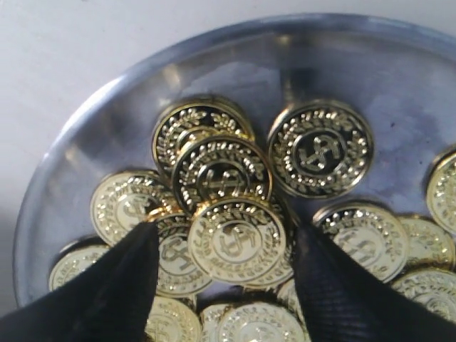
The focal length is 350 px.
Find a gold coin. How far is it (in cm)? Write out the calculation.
Location: (320, 142)
Edge pixels: (268, 148), (372, 148)
Apparent size = 372 - 268 = 104 px
Real size ≈ 3.3 cm
Depth = focal length × real size / apparent size = 350 × 3.3 / 104 = 11.1 cm
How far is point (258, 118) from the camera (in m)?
0.114
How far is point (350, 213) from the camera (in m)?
0.121
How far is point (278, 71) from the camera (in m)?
0.108
